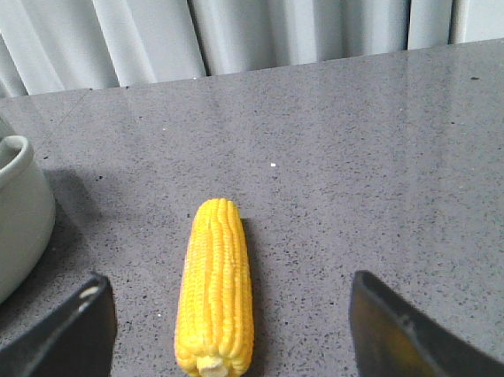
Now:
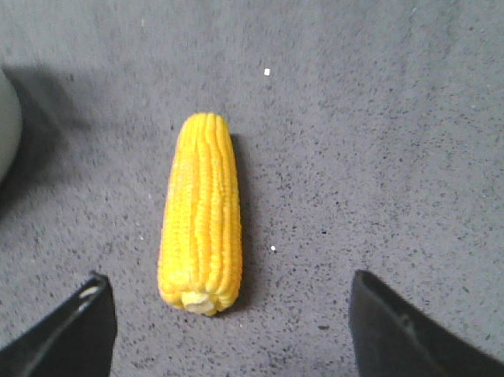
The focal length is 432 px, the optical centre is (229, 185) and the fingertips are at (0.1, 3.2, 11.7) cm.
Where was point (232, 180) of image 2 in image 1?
[242, 254]
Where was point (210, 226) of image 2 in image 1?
[222, 294]
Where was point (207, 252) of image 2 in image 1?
[220, 316]
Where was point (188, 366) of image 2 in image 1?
out of view
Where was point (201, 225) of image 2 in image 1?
[214, 292]
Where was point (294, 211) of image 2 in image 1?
[302, 284]
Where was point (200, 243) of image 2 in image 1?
[213, 309]
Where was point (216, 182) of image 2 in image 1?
[227, 255]
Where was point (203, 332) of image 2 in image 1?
out of view
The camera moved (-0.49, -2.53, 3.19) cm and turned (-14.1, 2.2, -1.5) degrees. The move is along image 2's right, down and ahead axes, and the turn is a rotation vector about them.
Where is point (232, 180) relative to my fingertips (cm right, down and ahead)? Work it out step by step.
Same point in image 1: (242, 254)
Lens distortion: small
Without the rotation = (242, 254) rotated by (14.1, -2.2, 1.5) degrees = (225, 147)
Disparity in y = 147 - 180 = -33 px
Pixels from centre = 147 - 185 = -38 px
Depth = (focal length * move down - pixels from centre * move ahead) / disparity = (432 * (-2.53) - (-38) * 3.19) / (-33) = (-1092.96 - (-121.22)) / (-33) = -971.74 / (-33) = 29.4 cm
Right of the camera = (x - centre x) * depth / focal length = (232 - 229) * 29.4 / 432 = 0.2 cm
Down from the camera = (y - centre y) * depth / focal length = (180 - 185) * 29.4 / 432 = -0.3 cm
Offset = (right, down, depth) - fingertips = (0.2, -0.3, 29.4) - (0.1, 3.2, 11.7) = (0.1, -3.5, 17.7) cm
Between the fingers? no
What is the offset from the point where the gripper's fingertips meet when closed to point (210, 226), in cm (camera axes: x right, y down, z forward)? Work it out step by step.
Same point in image 1: (222, 294)
Lens distortion: small
Without the rotation = (222, 294) rotated by (14.1, -2.2, 1.5) degrees = (204, 185)
Disparity in y = 185 - 226 = -41 px
Pixels from centre = 185 - 185 = 0 px
Depth = (focal length * move down - pixels from centre * move ahead) / disparity = (432 * (-2.53) - 0 * 3.19) / (-41) = (-1092.96 - 0) / (-41) = -1092.96 / (-41) = 26.7 cm
Right of the camera = (x - centre x) * depth / focal length = (210 - 229) * 26.7 / 432 = -1.2 cm
Down from the camera = (y - centre y) * depth / focal length = (226 - 185) * 26.7 / 432 = 2.5 cm
Offset = (right, down, depth) - fingertips = (-1.2, 2.5, 26.7) - (0.1, 3.2, 11.7) = (-1.3, -0.7, 15.0) cm
Between the fingers? no
